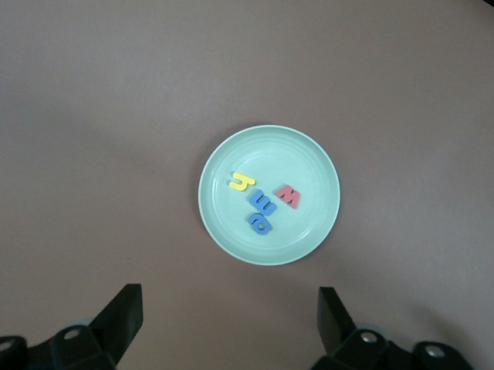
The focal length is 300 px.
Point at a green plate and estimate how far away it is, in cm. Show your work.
Location: (279, 156)
Edge pixels: (198, 195), (340, 195)
Size in pixels = 340 - 198 = 142 px
True size ≈ 19.9 cm
Depth = focal length * true size / size in pixels = 300 * 19.9 / 142 = 42.0 cm
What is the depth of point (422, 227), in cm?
44.9
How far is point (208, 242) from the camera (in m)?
0.456
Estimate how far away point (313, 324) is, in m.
0.465
